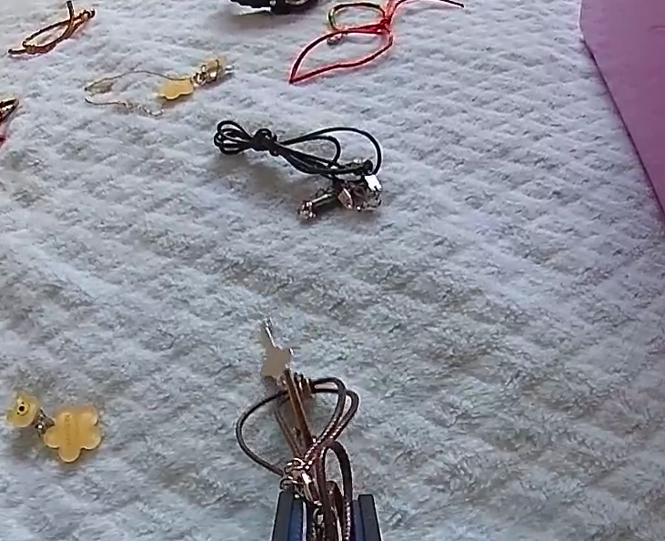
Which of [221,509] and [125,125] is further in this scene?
[125,125]

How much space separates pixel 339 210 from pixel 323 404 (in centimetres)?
8.3

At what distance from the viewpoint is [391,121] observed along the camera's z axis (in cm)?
25.7

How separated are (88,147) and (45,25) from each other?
0.775 feet

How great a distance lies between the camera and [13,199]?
0.803 feet

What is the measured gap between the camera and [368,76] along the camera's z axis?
28.6 cm

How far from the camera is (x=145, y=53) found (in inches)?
12.70

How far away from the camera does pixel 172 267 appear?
20.4 cm

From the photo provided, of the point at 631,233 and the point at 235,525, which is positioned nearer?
the point at 235,525

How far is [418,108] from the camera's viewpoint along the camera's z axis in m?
0.265

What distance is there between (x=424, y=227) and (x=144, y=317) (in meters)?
0.107

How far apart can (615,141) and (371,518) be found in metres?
0.227

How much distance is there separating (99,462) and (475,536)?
0.378 feet

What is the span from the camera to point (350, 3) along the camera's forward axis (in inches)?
13.87

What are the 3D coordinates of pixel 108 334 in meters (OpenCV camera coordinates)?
(-0.080, 0.021, 0.187)

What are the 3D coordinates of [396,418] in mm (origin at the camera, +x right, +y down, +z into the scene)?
(19, 44, 161)

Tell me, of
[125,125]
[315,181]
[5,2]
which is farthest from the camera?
[5,2]

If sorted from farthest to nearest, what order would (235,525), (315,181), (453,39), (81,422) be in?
1. (453,39)
2. (315,181)
3. (81,422)
4. (235,525)

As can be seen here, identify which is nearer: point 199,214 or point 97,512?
point 97,512

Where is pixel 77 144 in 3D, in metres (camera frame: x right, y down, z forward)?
(-0.131, -0.071, 0.268)

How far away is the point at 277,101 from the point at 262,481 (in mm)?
188

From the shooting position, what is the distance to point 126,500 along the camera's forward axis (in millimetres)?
147

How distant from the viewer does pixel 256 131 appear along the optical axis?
0.827 feet
